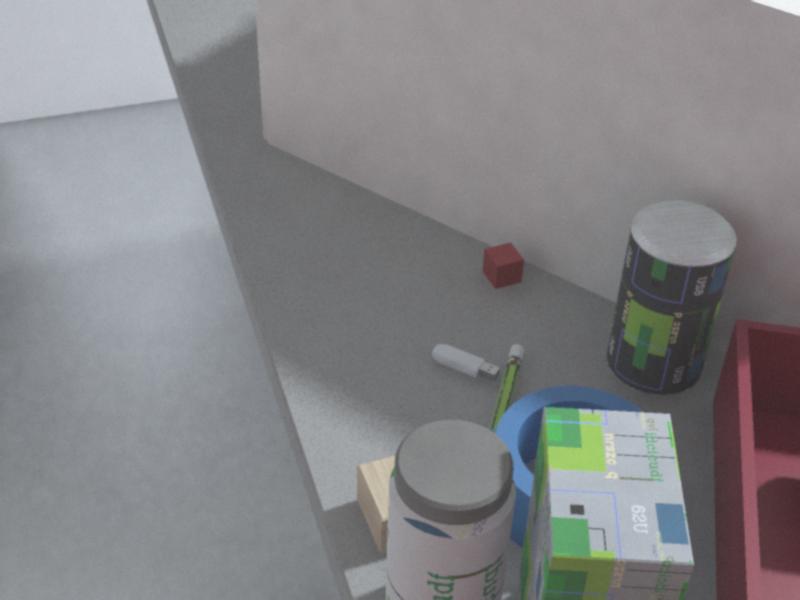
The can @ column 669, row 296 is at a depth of 75.1 cm.
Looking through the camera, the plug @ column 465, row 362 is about 81.9 cm away.
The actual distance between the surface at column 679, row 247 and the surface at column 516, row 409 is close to 14.2 cm.
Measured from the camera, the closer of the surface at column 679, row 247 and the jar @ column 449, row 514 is the jar @ column 449, row 514.
